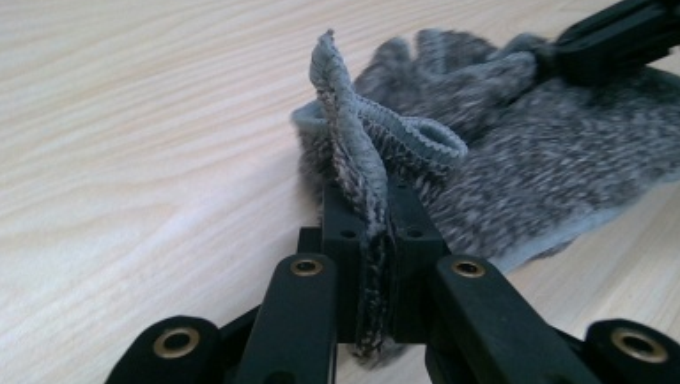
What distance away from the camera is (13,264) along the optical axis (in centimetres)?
13.4

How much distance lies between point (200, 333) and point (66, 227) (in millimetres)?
120

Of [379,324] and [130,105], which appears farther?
[130,105]

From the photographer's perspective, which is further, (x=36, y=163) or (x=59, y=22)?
(x=59, y=22)

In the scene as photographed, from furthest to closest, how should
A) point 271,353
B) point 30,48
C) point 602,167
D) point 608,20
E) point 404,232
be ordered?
1. point 30,48
2. point 608,20
3. point 602,167
4. point 404,232
5. point 271,353

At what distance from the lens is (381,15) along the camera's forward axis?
0.28 meters

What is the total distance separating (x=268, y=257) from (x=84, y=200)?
7.8cm

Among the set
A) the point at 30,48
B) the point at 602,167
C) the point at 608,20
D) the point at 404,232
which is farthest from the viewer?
the point at 30,48

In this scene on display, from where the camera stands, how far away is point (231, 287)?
0.471 ft

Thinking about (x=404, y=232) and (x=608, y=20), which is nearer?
(x=404, y=232)

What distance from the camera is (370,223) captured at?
0.299 ft

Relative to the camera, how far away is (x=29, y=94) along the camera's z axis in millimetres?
180

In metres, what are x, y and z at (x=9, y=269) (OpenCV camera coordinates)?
(-0.117, 0.028, 0.133)

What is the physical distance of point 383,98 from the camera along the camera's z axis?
16.6cm

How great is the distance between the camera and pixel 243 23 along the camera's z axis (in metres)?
0.24

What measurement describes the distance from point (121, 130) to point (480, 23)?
0.867ft

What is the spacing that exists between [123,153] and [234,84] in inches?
2.75

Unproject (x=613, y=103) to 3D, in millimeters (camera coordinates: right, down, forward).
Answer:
(122, -40, 173)

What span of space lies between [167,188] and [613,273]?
20.4 centimetres

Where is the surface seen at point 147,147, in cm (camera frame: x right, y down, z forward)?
(-8.8, -2.0, 17.4)

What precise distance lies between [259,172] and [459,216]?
0.308 ft

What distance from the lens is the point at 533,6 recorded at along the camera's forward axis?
1.101 ft

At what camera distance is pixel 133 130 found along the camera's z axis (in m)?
0.18
